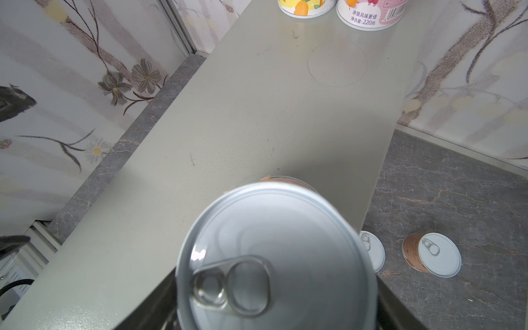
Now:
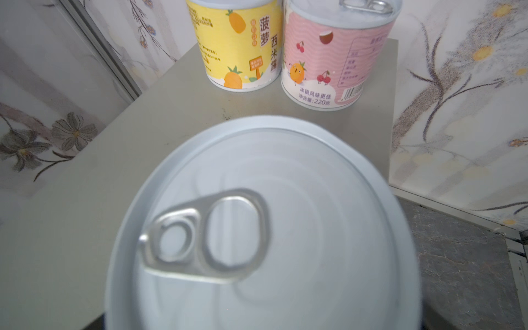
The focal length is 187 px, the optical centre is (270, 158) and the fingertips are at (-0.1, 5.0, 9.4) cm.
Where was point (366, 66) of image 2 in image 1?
out of view
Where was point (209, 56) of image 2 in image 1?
out of view
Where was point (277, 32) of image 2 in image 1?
out of view
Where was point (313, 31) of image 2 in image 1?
out of view
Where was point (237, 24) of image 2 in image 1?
out of view
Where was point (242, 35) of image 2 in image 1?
out of view
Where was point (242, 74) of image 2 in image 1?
[310, 2]
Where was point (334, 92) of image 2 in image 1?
[379, 12]
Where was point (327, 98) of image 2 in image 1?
[373, 18]
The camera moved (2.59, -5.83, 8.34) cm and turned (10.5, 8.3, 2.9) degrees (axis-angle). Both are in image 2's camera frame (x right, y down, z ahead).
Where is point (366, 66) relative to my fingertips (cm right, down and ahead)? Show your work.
In image 1: out of view, so can't triangulate
Depth by eye ≈ 12.8 cm
Right of the camera ≈ 6.5 cm
Down from the camera ≈ -5.9 cm
From the fingertips = (right, down, depth) - fingertips = (6.5, -5.9, 12.8) - (-0.1, 5.0, 9.4) = (6.6, -10.9, 3.4) cm
If I closed now, would that point be between the fingertips? no
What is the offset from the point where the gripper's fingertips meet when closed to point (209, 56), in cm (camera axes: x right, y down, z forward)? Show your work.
In image 1: out of view, so can't triangulate
Depth by eye ≈ 14.9 cm
Right of the camera ≈ -4.9 cm
Down from the camera ≈ -7.7 cm
From the fingertips = (right, down, depth) - fingertips = (-4.9, -7.7, 14.9) - (-0.1, 5.0, 9.4) = (-4.8, -12.7, 5.5) cm
If I closed now, would that point be between the fingertips? no
